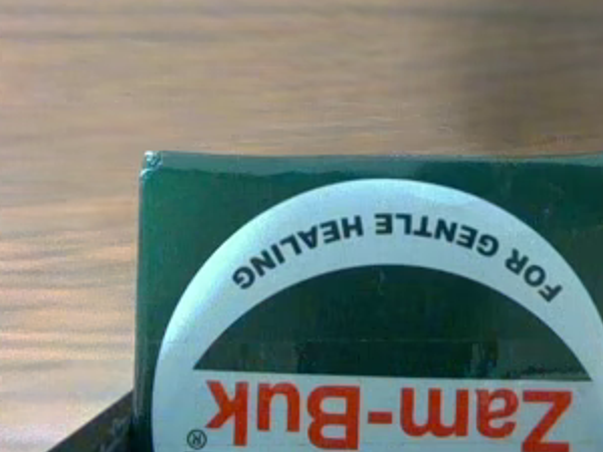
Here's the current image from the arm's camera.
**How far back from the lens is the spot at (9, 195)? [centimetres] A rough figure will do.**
Approximately 25 centimetres.

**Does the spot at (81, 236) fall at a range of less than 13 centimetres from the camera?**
No

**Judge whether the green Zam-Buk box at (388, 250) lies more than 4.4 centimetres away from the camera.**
Yes

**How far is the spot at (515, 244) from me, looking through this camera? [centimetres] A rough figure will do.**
It's about 7 centimetres away.

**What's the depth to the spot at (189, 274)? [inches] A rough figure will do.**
Depth: 3 inches.

